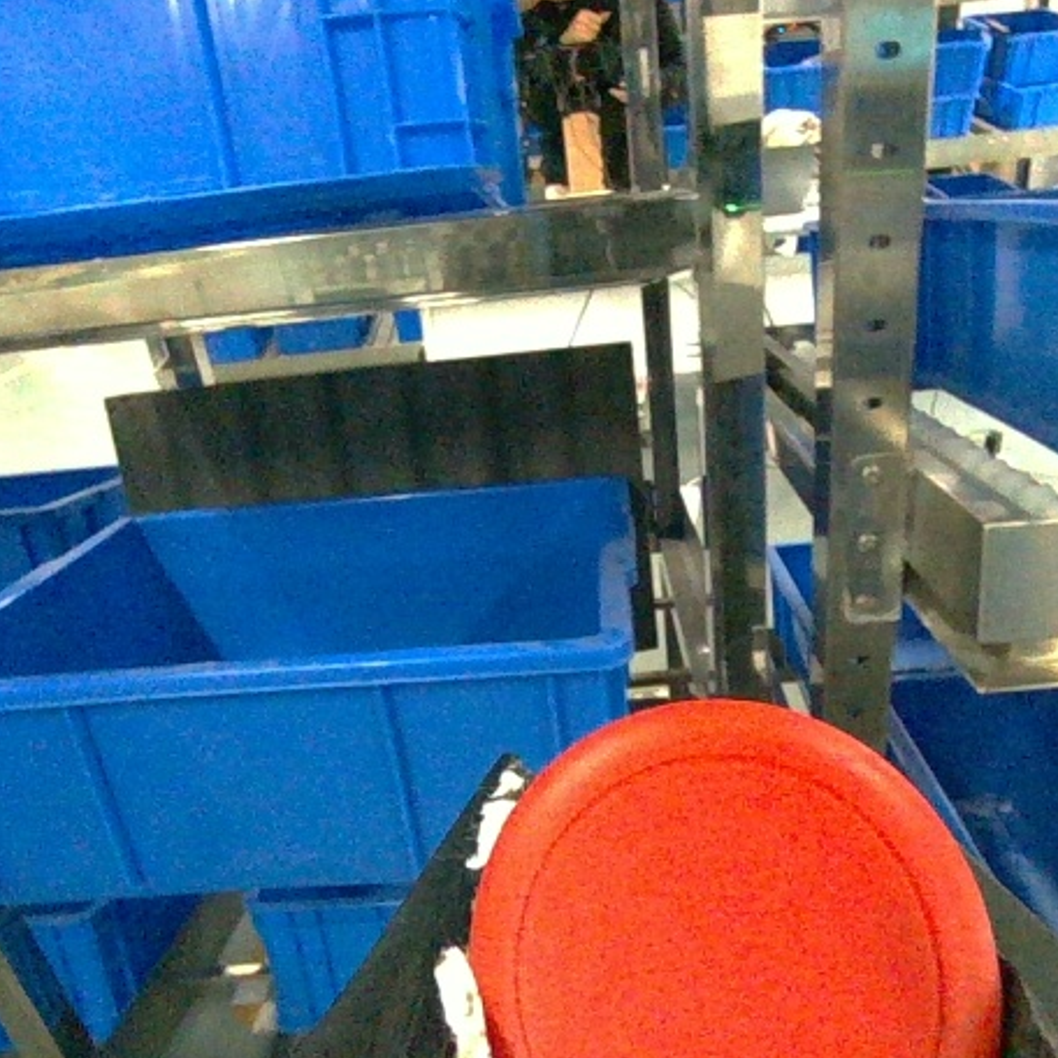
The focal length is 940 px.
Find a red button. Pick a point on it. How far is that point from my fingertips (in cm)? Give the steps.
Where the fingertips would meet: at (676, 793), depth ≈ 10.0 cm
Red button: at (732, 924), depth ≈ 6.9 cm
Ahead = object depth - fingertip depth = 6.9 - 10.0 = -3.1 cm
Right of the fingertips ≈ 0.1 cm
Down from the fingertips ≈ 0.3 cm
Distance = √(ahead² + right² + down²) = √((-3.1)² + 0.1² + 0.3²) = 3.1 cm
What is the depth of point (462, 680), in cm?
52.2
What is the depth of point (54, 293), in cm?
49.2
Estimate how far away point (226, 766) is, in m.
0.549
